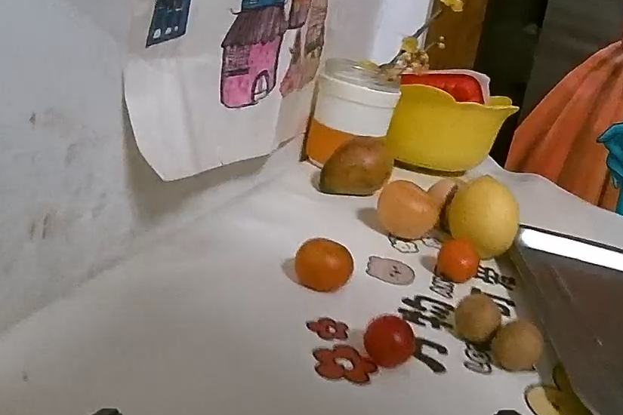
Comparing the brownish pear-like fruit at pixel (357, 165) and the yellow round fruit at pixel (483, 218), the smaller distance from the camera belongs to the yellow round fruit.
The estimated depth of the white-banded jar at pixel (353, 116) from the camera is 52.9 cm.
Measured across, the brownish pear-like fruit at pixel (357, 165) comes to 6.4 cm.
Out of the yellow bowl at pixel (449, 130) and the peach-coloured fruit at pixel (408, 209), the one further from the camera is the yellow bowl.
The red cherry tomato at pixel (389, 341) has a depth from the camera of 25.8 cm.
